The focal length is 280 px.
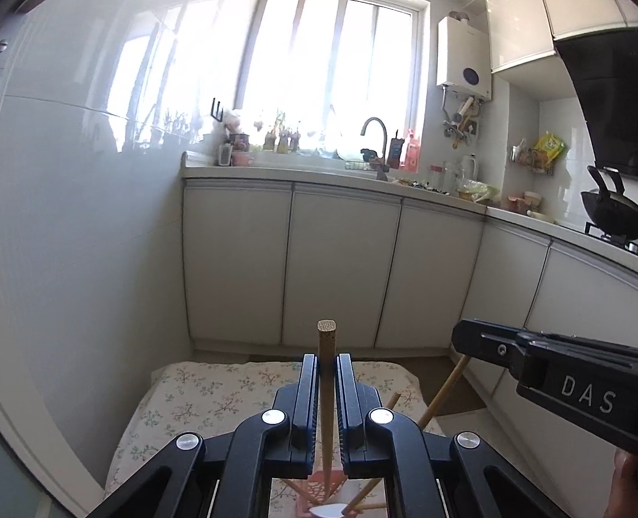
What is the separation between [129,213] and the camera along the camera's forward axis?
0.58m

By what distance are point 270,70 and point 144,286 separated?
1.46 m

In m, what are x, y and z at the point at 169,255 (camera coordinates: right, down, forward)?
(-0.513, -0.022, 0.873)

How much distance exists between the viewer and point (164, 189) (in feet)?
2.55

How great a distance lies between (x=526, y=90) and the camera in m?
1.08

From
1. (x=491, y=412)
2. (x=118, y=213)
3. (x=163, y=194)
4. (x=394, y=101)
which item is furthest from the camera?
(x=394, y=101)

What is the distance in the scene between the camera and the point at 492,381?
2.887ft

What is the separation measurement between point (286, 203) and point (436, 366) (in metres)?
1.01

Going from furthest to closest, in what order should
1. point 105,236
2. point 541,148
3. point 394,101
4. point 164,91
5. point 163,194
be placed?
point 394,101, point 541,148, point 163,194, point 164,91, point 105,236

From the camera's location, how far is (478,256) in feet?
3.59

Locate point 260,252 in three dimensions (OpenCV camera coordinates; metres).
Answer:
(-0.216, -0.025, 1.017)

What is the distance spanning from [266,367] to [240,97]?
1532 mm

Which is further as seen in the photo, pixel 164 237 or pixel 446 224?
pixel 446 224

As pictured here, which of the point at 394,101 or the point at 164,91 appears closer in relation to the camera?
the point at 164,91

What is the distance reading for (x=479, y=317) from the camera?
103.9cm

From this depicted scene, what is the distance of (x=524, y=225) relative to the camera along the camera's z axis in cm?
80.3

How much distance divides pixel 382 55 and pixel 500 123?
844 mm

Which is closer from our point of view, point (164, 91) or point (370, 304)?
point (164, 91)

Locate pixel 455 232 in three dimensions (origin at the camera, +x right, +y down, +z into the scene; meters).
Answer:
(0.561, -0.122, 1.064)

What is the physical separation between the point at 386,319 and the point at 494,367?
1.668 feet

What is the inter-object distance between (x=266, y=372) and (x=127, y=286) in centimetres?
42.0

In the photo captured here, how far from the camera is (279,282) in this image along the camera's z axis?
1.05 m

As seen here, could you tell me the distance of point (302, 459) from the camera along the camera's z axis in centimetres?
6.0
